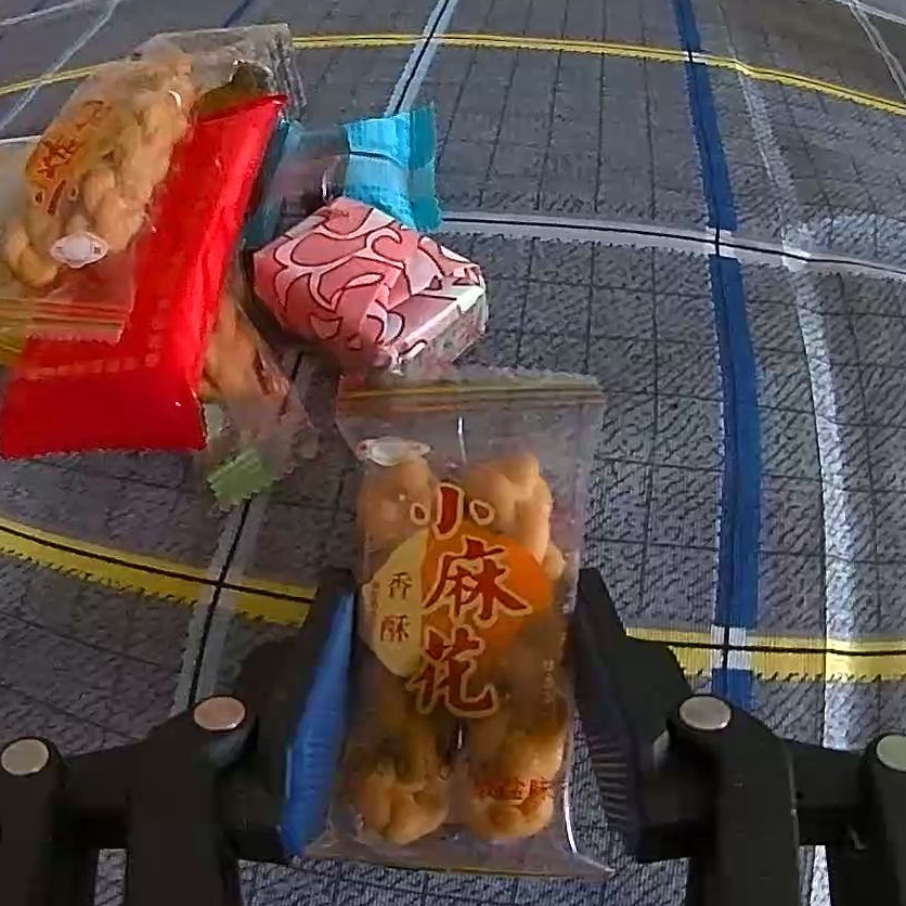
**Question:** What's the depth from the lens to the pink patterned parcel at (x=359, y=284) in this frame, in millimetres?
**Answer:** 137 millimetres

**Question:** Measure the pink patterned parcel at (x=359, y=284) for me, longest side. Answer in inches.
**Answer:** 2.0 inches

